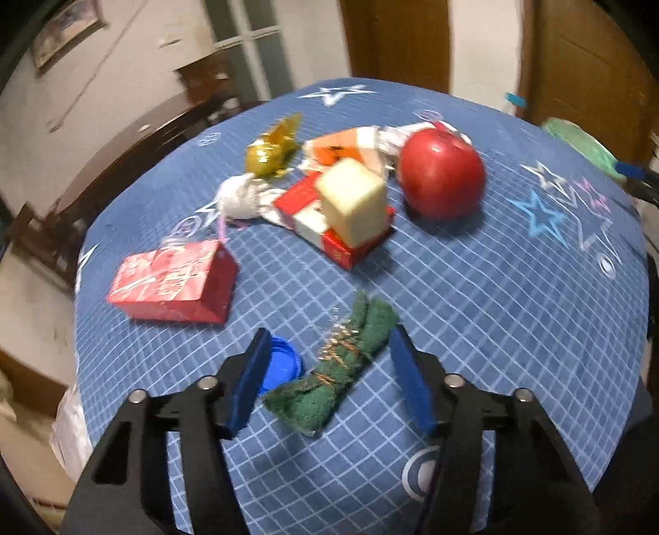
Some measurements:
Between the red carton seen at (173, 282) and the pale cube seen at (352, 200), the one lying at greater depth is the red carton.
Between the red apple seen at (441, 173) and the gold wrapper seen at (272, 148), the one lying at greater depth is the gold wrapper.
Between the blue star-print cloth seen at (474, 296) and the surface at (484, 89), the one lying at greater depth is the surface at (484, 89).
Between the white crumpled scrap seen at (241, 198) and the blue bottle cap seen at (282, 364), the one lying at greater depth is the white crumpled scrap.
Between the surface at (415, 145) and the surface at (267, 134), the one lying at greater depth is the surface at (267, 134).
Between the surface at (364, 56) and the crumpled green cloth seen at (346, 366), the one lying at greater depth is the surface at (364, 56).
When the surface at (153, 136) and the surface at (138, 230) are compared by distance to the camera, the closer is the surface at (138, 230).
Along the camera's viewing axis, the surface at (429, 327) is 5.8 inches out.
